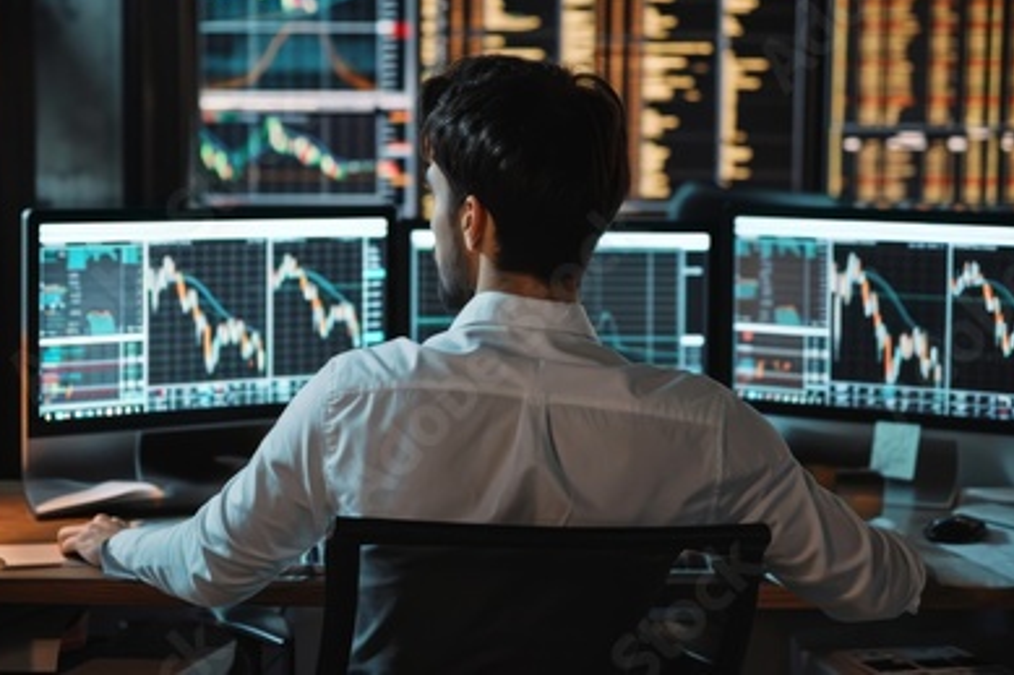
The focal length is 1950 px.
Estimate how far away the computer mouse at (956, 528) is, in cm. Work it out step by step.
Edges: (923, 530), (988, 530)
Physical size ≈ 9.9 cm
Size in pixels = 988 - 923 = 65 px
Depth = focal length * physical size / size in pixels = 1950 * 9.9 / 65 = 297.0 cm
